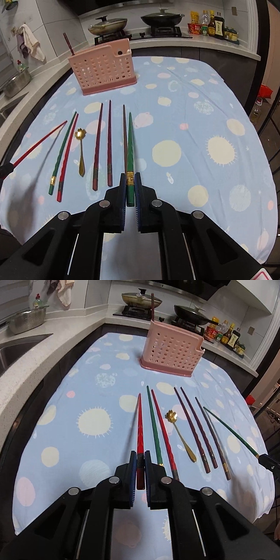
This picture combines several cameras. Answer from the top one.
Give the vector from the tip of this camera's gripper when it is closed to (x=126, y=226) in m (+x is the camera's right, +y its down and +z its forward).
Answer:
(-0.009, 0.081, 0.033)

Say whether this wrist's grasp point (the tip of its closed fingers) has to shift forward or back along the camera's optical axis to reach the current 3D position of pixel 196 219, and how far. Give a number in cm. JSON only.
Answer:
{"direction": "back", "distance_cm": 7.2}

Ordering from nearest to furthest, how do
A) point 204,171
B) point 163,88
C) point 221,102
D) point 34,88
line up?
point 204,171 → point 221,102 → point 163,88 → point 34,88

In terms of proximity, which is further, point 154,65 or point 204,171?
point 154,65

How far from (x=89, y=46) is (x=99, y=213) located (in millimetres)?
1303

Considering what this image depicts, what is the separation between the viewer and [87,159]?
0.789 ft

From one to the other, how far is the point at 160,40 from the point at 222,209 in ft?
2.704

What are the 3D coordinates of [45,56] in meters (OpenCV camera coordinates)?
(-0.659, -0.618, 0.636)

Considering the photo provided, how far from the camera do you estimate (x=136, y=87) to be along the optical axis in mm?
378

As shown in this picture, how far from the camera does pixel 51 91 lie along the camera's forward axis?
0.515m

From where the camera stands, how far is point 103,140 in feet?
0.872

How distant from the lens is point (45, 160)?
0.832 ft

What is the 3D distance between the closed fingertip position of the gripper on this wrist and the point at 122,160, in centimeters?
10.6

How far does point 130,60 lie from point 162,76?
128 millimetres

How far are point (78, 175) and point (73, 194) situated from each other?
3.8 centimetres

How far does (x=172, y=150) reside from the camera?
0.231 metres

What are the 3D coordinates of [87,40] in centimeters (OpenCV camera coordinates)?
(-52.2, -104.9, 102.4)

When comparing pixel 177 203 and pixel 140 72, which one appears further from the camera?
pixel 140 72

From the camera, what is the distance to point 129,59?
1.095ft

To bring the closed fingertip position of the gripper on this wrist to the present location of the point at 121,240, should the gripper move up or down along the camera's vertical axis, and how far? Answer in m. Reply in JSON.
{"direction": "down", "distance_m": 0.099}

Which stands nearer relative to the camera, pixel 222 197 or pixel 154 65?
pixel 222 197

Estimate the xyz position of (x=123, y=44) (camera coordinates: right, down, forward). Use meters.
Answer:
(-0.045, -0.296, 0.333)

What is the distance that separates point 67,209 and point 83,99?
0.333 meters

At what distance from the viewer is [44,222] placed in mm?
162

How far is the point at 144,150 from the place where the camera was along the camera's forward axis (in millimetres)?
239

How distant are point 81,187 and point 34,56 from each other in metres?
1.032

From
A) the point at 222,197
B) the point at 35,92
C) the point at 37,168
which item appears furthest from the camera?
the point at 35,92
